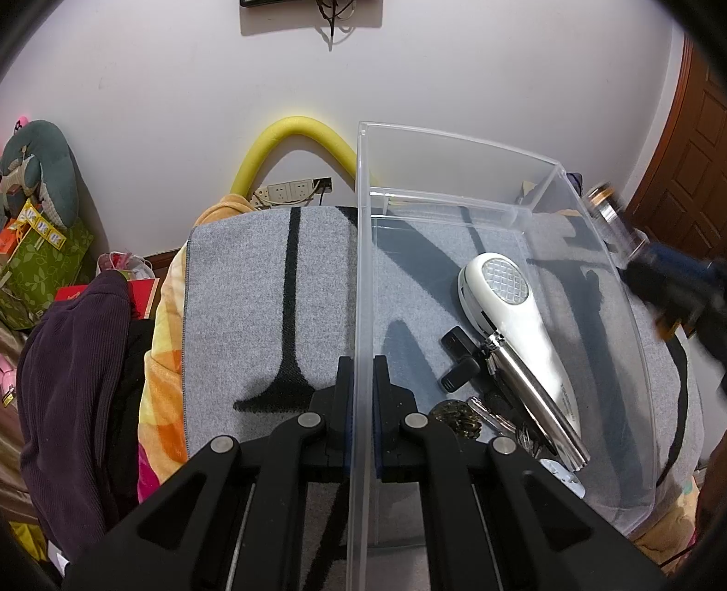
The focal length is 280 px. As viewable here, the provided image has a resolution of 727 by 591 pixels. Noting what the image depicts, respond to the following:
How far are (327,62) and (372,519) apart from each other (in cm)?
99.0

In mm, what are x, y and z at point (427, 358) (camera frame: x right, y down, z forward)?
(38, 37, 162)

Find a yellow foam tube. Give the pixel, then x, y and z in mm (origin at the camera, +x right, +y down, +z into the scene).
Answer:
(295,128), at (-215, -529, 769)

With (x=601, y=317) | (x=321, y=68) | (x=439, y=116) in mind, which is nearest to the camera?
(x=601, y=317)

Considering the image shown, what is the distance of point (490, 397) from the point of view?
140mm

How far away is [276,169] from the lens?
0.914m

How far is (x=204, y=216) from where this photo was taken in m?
0.372

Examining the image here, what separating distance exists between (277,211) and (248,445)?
0.568ft

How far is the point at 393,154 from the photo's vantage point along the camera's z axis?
176 millimetres

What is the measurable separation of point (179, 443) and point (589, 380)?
358mm

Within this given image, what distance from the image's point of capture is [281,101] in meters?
0.719

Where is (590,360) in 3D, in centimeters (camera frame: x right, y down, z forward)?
(16.5, 4.8, 15.3)

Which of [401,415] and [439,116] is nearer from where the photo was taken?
[401,415]

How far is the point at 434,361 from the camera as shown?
16.1 cm

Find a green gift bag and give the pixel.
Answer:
(37, 268)

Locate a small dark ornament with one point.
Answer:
[456,418]

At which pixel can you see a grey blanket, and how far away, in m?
[254,282], 0.175 m

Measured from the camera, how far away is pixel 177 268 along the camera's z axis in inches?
12.50

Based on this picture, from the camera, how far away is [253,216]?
197mm

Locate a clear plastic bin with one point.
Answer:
(456, 148)

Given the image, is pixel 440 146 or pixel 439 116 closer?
pixel 440 146

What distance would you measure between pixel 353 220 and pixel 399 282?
6.3 centimetres

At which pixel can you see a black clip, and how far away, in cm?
(459, 359), 15.8 cm
